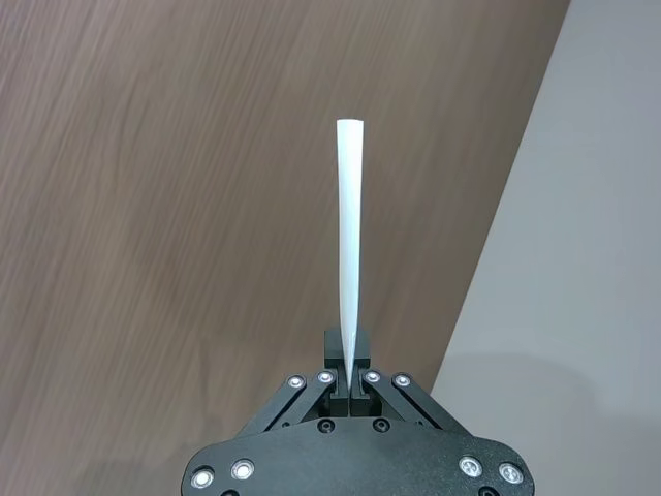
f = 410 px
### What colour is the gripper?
Black with silver screws

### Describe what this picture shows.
A gripper holds a thin, white, strip-like object upright in the view, with a brown wood-grain surface and a plain light grey area behind it.

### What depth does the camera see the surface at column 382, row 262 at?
Relative to the camera, the surface at column 382, row 262 sits at a depth of 52.9 cm.

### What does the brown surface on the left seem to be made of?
It seems to be made of wood or a wood-grain laminate.

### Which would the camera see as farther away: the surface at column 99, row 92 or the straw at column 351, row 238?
Between the surface at column 99, row 92 and the straw at column 351, row 238, the more distant from the lens is the surface at column 99, row 92.

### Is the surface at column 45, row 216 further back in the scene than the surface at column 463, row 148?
No

